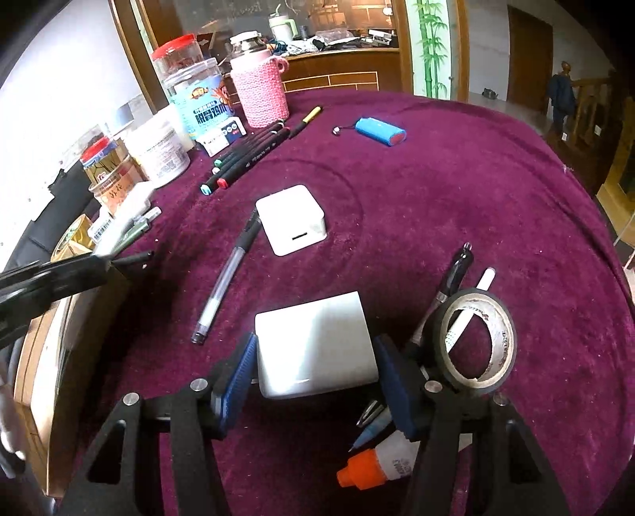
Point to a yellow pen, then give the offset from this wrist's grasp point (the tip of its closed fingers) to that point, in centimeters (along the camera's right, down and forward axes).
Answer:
[305,121], offset (-1.3, -28.3, 21.0)

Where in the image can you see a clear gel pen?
(226, 278)

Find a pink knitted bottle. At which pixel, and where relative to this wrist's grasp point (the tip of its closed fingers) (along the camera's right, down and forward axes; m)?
(260, 85), offset (-0.086, -0.336, 0.168)

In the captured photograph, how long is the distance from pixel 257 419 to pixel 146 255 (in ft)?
0.67

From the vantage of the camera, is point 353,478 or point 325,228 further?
point 325,228

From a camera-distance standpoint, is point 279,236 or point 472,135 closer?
point 279,236

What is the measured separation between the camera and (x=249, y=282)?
180 mm

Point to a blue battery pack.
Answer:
(379, 131)

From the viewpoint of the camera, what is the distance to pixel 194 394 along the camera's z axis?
0.226ft

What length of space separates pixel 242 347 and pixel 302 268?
0.09 meters

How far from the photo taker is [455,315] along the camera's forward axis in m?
0.13

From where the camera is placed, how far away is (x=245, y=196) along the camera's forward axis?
9.79 inches

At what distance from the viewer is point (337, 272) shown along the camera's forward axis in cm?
17.1

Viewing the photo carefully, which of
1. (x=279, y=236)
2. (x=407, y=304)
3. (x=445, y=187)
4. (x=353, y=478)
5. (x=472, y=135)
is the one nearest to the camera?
(x=353, y=478)

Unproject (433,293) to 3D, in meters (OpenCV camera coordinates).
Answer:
(0.080, 0.013, 0.148)

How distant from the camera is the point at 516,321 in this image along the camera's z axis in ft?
0.39

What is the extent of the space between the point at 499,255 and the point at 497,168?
149 mm

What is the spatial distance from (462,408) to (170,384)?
17.6 centimetres

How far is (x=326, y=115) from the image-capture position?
1.169ft

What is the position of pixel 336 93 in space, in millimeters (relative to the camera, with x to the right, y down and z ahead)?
(50, -394, 424)

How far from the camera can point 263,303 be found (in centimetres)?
16.7

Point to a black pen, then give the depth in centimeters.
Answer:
(456, 274), 14.0 centimeters

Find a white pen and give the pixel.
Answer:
(482,283)
